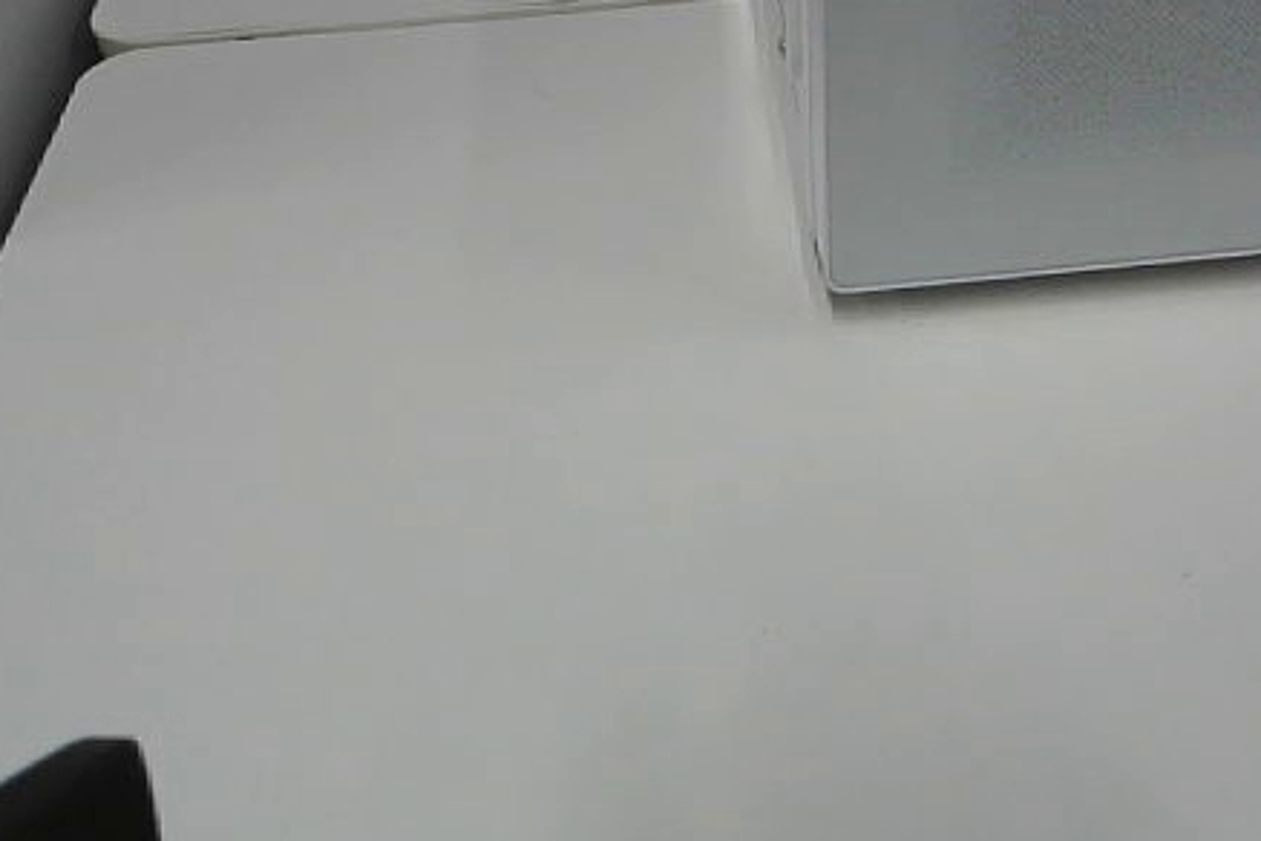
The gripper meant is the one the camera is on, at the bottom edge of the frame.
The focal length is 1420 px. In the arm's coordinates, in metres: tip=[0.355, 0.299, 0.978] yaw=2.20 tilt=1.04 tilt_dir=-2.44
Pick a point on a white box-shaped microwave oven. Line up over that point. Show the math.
White box-shaped microwave oven: pixel (1201, 53)
Spot straight below the gripper: below the image
Error right in the image ≈ 0.127 m
Error up in the image ≈ 0.318 m
Image right, in the arm's axes = (cos(yaw), sin(yaw)) = (cos(2.20), sin(2.20)) = (-0.589, 0.808)
Image up, in the arm's axes = (-sin(yaw), cos(yaw)) = (-0.808, -0.589)
Move = error right × image right + error up × image up = 0.127 × (-0.589, 0.808) + 0.318 × (-0.808, -0.589) = (-0.332, -0.085) m
New position = tip + move = (0.355, 0.299) + (-0.332, -0.085) = (0.023, 0.214) m
Distance to move = √((-0.332)² + (-0.085)²) = 0.343 m
Lined up already (within 0.02 m)? 0.343 ≥ 0.02, so no
